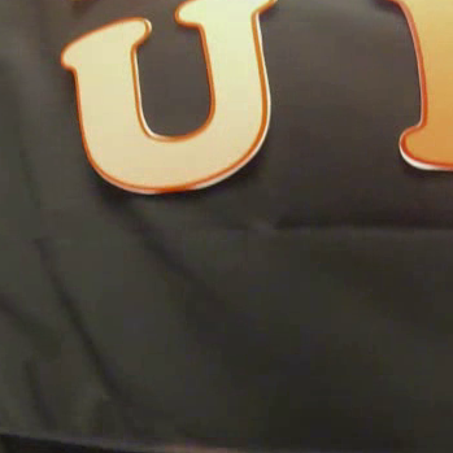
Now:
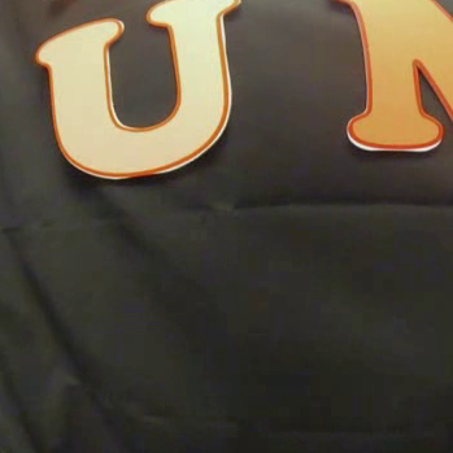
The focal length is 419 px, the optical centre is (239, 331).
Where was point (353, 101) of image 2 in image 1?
[406, 112]
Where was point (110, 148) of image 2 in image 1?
[142, 159]
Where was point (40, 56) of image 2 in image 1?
[66, 59]
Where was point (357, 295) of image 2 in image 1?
[405, 326]
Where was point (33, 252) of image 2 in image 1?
[63, 266]
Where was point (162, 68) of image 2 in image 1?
[195, 71]
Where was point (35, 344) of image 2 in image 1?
[66, 359]
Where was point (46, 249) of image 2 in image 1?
[76, 264]
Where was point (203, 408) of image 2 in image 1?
[236, 433]
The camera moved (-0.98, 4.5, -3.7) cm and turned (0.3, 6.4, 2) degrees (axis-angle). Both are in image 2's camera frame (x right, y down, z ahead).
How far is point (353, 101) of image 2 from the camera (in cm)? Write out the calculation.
In image 1: (406, 112)
Lens distortion: too large to triangulate
Depth by eye ≈ 43.1 cm
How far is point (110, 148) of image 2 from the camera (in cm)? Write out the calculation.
In image 1: (142, 159)
Lens distortion: too large to triangulate
Depth by eye ≈ 51.8 cm
